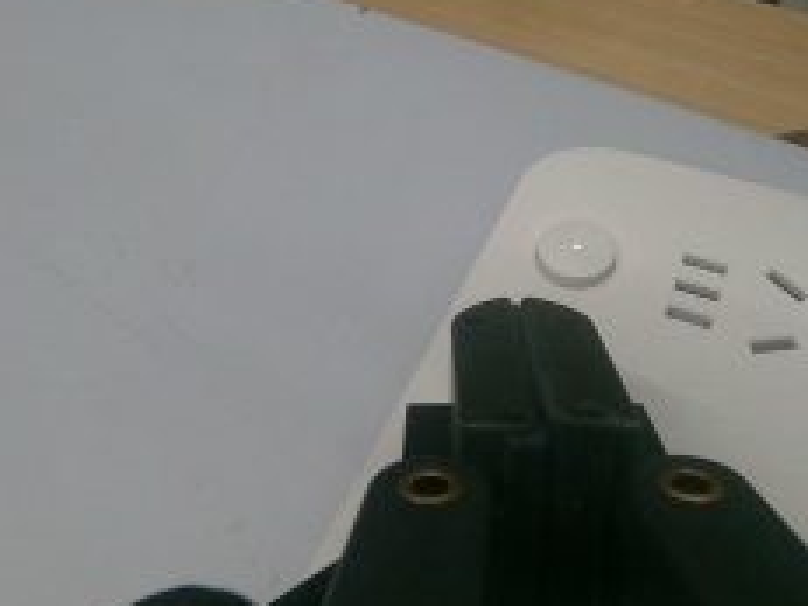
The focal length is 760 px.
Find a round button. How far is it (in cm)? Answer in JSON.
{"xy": [575, 246], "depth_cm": 13.9}
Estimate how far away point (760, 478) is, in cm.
11.2
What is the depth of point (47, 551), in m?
0.142
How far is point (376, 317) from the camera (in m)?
0.173
